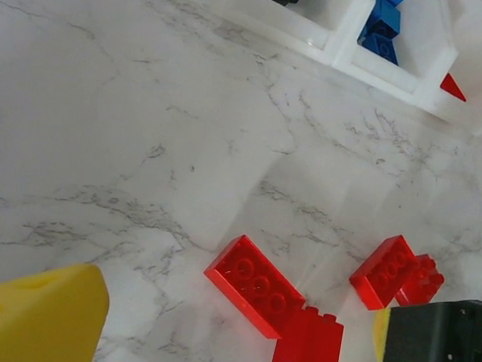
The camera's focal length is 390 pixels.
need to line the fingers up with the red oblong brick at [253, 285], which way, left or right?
Left, as far as I can tell.
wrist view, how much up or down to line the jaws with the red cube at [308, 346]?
The red cube at [308, 346] is 6 inches down.
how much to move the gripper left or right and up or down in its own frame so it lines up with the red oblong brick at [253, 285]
Go 1 inch left and 5 inches down.
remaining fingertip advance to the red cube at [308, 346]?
Around 3 inches forward.
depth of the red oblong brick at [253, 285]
It's about 10 inches away.
